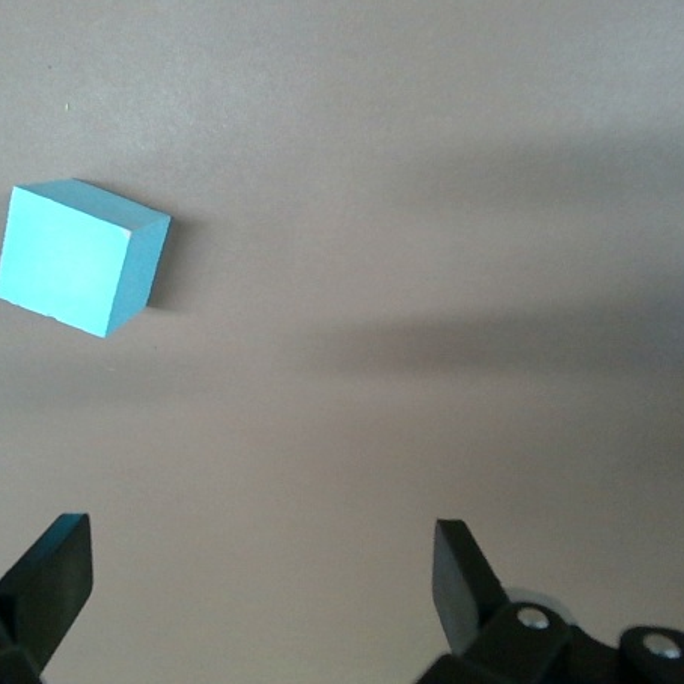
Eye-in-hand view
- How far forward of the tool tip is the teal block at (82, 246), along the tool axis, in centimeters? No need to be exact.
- 13 centimeters.
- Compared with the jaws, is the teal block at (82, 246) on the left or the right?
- Left.
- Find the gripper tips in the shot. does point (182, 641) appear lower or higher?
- Lower.
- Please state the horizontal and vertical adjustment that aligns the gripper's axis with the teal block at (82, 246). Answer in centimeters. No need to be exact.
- Left by 10 centimeters and up by 9 centimeters.
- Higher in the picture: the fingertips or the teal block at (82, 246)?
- The teal block at (82, 246).
